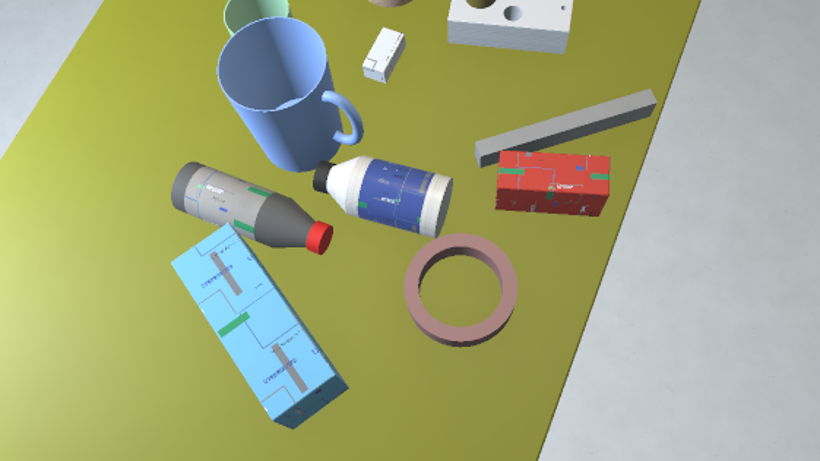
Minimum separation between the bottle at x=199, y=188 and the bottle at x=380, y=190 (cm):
2 centimeters
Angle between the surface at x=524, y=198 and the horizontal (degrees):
90°
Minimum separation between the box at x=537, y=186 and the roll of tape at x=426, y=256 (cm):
4 centimeters
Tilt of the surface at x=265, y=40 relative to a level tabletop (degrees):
87°
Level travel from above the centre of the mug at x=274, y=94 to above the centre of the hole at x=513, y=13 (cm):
24 centimeters
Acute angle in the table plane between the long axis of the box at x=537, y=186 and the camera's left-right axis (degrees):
6°
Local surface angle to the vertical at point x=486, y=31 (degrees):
1°
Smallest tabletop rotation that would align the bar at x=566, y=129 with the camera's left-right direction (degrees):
17°
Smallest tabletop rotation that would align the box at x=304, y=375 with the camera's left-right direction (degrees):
53°
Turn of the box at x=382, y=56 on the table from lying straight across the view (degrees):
65°
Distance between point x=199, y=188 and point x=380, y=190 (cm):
17 centimeters
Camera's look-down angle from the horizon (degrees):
68°
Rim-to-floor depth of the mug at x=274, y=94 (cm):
12 centimeters
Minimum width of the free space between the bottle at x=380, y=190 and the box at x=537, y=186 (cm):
4 centimeters
